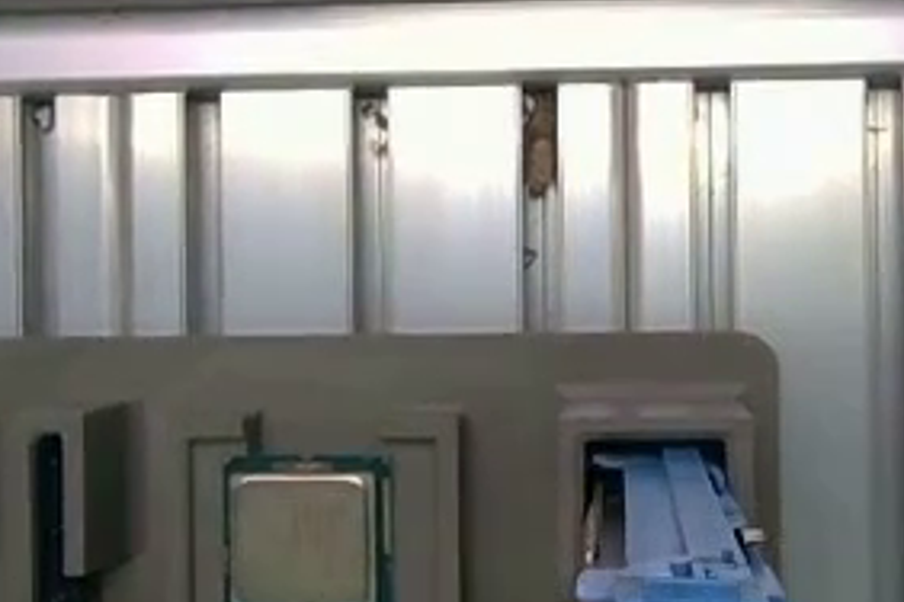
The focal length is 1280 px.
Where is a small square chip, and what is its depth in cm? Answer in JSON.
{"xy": [302, 536], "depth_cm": 27.6}
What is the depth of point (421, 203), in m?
0.297
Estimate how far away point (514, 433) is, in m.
0.287
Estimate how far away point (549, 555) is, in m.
0.286
